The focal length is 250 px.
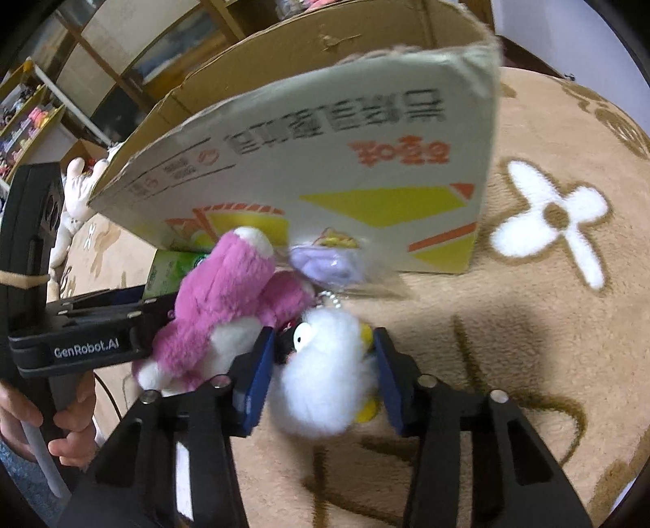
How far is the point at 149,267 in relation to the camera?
234 millimetres

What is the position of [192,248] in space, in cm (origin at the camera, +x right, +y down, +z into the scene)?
(-9.5, -1.5, 16.3)

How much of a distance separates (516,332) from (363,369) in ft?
0.254

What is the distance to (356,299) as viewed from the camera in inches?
5.27

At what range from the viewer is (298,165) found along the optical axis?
67 millimetres

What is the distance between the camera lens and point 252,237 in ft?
0.345

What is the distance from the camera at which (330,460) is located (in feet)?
0.337

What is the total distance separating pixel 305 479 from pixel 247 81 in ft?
0.941

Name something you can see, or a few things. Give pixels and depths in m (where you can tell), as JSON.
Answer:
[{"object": "white fluffy plush", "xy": [325, 377], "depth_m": 0.094}, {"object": "box", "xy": [325, 162], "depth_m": 0.064}, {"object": "clear wrapper", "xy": [329, 264]}]

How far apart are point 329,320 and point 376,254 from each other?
3.7cm

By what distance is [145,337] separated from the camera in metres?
0.085

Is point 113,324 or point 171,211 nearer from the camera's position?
point 113,324

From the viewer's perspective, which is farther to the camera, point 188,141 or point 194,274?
point 194,274

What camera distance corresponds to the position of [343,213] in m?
0.088

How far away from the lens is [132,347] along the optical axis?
0.267 feet

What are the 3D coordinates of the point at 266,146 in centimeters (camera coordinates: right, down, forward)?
(-1.6, -3.4, 6.1)

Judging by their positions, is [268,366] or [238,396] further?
[268,366]

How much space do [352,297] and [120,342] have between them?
12.0 centimetres
